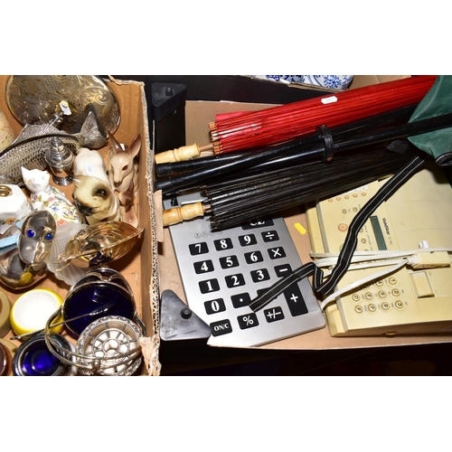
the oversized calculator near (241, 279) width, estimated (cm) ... 21
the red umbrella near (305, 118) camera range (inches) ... 40
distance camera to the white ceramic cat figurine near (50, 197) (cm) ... 100
